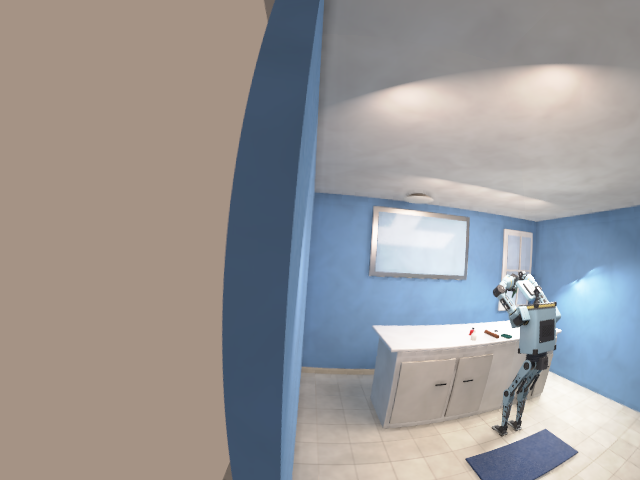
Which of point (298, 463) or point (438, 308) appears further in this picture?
point (438, 308)

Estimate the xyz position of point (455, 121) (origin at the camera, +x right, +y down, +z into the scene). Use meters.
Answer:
(0.786, -0.687, 1.273)

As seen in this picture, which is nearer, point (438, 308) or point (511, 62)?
point (511, 62)

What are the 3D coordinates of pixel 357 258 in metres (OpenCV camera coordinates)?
(0.501, 0.247, 3.472)

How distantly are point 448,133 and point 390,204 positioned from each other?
210.1 centimetres

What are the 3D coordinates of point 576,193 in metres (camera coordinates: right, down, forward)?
(2.790, -0.506, 1.841)

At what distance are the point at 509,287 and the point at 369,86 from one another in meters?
2.15

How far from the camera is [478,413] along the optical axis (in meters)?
2.10

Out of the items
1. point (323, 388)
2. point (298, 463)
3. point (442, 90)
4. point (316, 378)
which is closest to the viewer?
point (442, 90)

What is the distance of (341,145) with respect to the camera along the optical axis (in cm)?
186.8

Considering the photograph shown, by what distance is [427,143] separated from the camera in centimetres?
163.7

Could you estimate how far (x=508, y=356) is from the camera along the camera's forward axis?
7.024 ft

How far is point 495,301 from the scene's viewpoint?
351.0 cm

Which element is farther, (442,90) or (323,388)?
(323,388)

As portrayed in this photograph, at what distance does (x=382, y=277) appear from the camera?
136.65 inches

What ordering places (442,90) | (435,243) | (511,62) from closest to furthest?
(511,62), (442,90), (435,243)

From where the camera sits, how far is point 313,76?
53.7 centimetres

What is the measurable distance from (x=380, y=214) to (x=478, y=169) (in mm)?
1626

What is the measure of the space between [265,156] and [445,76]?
1016mm

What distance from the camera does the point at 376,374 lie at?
2626 mm

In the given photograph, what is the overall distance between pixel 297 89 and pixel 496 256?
4.29 m

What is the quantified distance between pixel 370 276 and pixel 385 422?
1.90 m

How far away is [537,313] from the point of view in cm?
165.4
